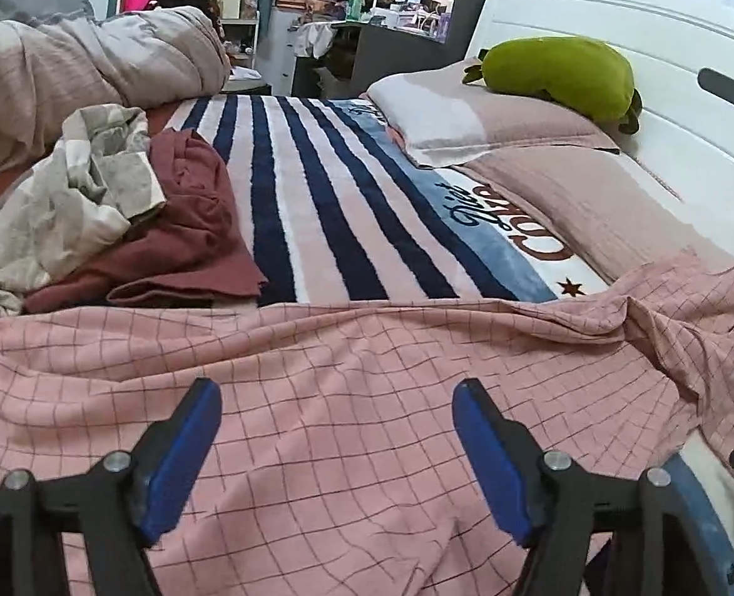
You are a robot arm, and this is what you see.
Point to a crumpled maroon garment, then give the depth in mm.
178,236, 256 mm

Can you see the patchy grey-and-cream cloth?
yes

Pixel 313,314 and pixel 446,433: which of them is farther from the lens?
pixel 313,314

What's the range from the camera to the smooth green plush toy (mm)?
617 mm

